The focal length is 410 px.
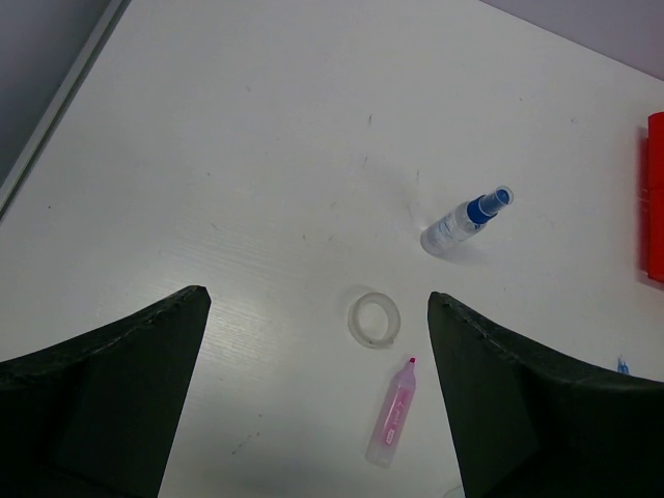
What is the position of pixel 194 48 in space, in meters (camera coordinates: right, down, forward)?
(-0.154, -0.228, 0.451)

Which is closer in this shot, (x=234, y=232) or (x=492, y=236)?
(x=234, y=232)

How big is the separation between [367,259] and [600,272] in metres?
0.30

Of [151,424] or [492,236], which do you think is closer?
[151,424]

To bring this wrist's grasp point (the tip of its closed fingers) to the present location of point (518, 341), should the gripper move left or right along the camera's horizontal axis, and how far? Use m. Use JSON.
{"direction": "right", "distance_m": 0.050}

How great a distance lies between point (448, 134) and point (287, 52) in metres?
0.22

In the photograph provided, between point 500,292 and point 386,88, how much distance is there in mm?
277

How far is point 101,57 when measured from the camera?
0.42m

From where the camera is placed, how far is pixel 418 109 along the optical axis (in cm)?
50.0

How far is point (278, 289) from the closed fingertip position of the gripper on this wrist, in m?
0.25

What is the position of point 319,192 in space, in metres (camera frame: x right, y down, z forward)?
(-0.014, -0.065, 0.437)

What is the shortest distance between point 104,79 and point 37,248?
0.19 m

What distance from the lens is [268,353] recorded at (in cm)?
38.0

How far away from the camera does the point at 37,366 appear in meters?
0.07

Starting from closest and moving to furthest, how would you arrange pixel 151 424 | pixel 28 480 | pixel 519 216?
pixel 28 480
pixel 151 424
pixel 519 216

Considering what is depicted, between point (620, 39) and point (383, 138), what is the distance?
16.41 inches

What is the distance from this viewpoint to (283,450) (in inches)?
14.16

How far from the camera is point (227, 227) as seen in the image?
0.40 meters

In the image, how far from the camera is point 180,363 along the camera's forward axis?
0.13m

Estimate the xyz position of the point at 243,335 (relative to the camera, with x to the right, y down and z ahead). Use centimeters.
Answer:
(-8.3, 7.7, 37.9)

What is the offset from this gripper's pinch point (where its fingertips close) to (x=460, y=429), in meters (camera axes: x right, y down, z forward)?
(0.041, 0.032, -0.038)

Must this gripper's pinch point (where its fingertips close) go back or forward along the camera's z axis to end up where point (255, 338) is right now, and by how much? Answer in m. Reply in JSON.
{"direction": "forward", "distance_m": 0.232}

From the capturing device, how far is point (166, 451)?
117 mm

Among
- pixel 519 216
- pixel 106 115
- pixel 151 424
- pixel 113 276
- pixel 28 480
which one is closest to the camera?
pixel 28 480

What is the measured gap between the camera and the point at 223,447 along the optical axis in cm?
35.0

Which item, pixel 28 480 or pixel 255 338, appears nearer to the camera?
pixel 28 480

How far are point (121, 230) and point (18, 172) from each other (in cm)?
11.4
